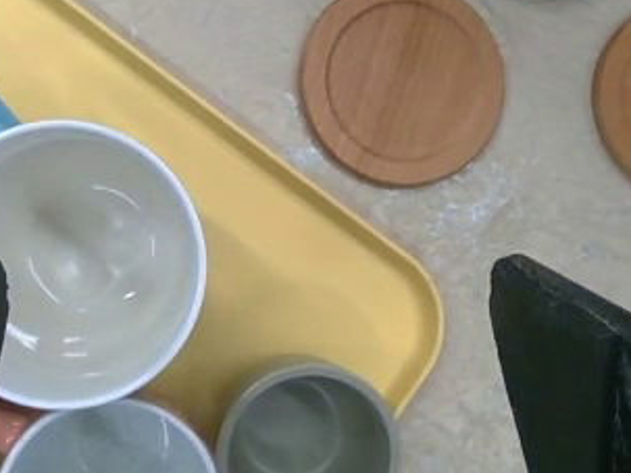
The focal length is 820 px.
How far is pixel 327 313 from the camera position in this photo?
1.148 ft

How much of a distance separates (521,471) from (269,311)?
0.439 ft

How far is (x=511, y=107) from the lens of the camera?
36.7 cm

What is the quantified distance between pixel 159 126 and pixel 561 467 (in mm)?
247

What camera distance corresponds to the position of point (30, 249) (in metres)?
0.316

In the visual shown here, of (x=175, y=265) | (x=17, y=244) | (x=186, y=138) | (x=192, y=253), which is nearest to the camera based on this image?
(x=192, y=253)

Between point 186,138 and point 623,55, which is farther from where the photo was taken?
point 623,55

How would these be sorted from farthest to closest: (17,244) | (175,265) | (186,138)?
(186,138) → (17,244) → (175,265)

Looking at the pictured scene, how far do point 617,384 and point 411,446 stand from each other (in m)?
0.269

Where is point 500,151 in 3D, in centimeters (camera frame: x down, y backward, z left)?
(-3.8, -36.7, -8.1)

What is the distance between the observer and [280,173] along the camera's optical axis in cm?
33.9

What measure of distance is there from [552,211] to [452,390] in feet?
0.298

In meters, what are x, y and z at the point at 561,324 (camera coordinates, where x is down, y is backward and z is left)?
(0.012, -0.120, -0.035)

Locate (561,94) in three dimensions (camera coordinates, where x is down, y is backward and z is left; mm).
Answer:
(-64, -372, -109)

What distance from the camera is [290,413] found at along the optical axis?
0.342 m

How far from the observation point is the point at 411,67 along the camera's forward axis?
352 millimetres

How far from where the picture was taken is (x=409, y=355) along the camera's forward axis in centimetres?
35.5

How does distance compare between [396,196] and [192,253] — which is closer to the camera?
[192,253]

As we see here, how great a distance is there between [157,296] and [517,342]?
0.564 ft

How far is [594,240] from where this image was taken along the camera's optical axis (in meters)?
0.377

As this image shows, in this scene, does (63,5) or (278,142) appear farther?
(278,142)

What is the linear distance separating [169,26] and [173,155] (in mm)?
55

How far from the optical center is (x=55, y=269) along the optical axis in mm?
324
